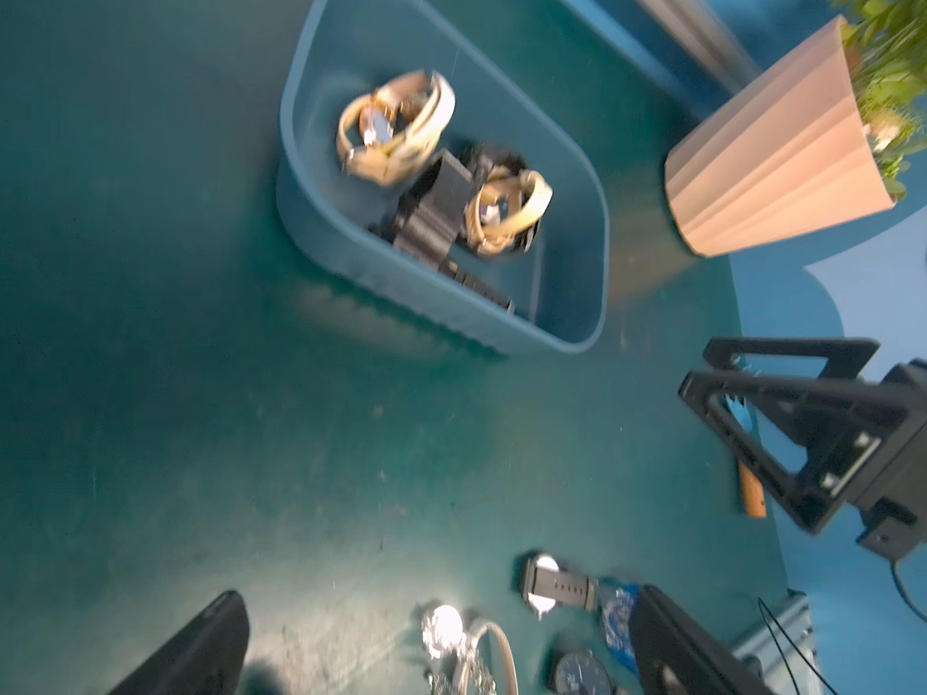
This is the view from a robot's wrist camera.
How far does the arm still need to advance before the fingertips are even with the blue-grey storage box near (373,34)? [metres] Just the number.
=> 0.249
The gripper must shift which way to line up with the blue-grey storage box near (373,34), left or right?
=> left
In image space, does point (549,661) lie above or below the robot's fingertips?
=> below
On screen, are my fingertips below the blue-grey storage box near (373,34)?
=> yes
